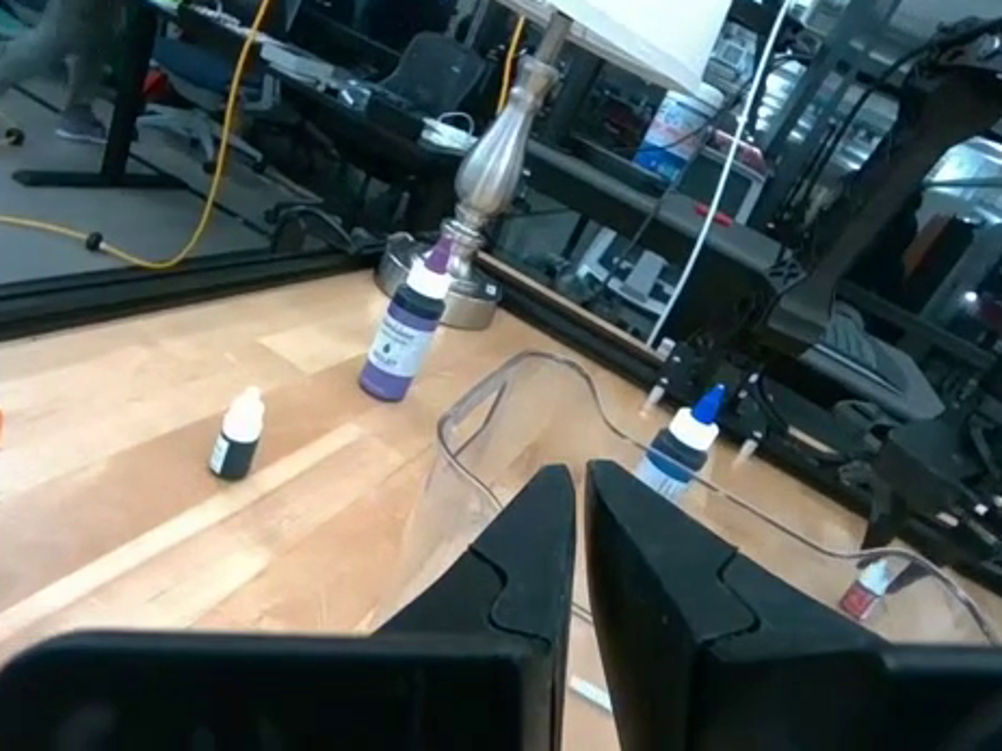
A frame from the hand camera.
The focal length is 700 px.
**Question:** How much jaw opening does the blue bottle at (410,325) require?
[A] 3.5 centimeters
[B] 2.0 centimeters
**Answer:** A

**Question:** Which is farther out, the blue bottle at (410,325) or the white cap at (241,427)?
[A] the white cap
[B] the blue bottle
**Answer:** B

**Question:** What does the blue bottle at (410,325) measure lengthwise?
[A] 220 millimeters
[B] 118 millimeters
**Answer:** B

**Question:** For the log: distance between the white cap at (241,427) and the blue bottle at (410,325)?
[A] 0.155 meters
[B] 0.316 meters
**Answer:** A

